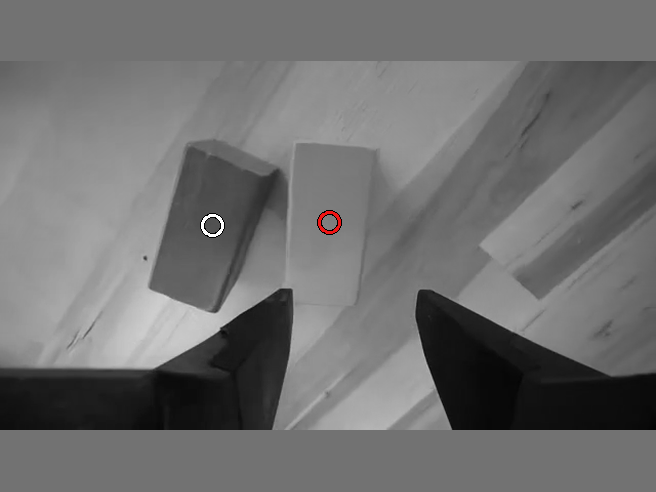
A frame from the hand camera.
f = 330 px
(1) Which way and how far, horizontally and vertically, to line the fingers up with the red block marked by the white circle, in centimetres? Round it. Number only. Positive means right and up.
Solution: (-5, 2)
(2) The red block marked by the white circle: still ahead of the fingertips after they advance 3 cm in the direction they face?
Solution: No
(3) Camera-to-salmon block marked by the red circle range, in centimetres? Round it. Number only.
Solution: 12
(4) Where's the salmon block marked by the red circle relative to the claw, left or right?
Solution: left
